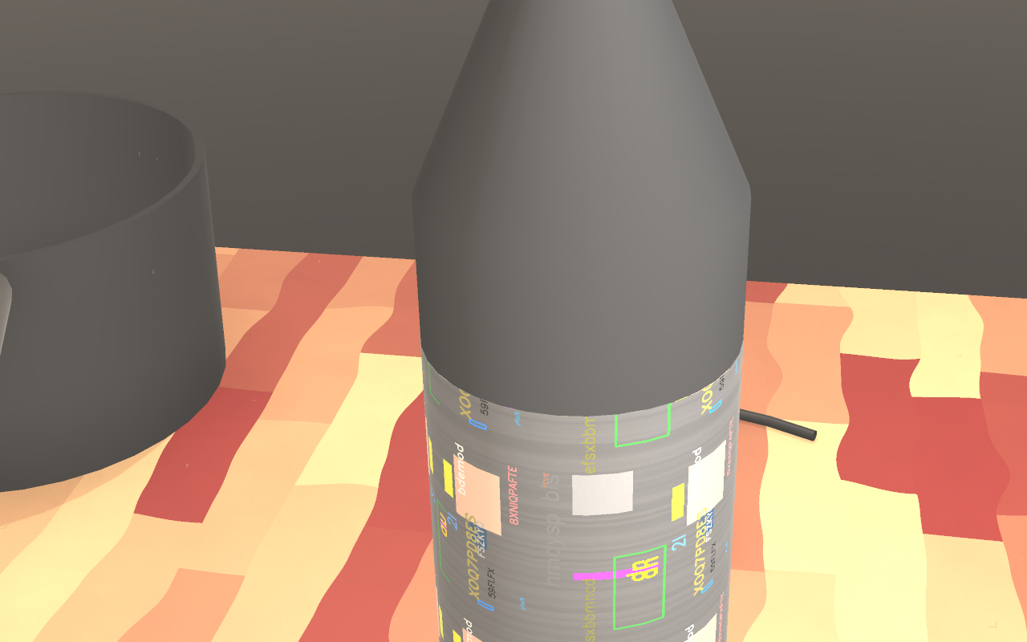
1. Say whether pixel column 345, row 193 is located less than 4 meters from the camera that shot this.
Yes
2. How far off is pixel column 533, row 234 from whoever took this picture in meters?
Somewhere near 0.31 meters.
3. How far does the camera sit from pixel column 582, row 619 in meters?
It's roughly 0.36 meters from the lens.
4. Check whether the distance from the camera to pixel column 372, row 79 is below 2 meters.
No
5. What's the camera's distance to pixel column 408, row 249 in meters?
The depth is 2.27 meters.
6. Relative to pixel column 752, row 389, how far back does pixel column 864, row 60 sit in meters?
By about 2.31 meters.
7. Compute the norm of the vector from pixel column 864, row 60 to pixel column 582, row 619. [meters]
2.72 meters or so.
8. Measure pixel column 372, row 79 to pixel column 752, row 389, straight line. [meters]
About 2.37 meters apart.
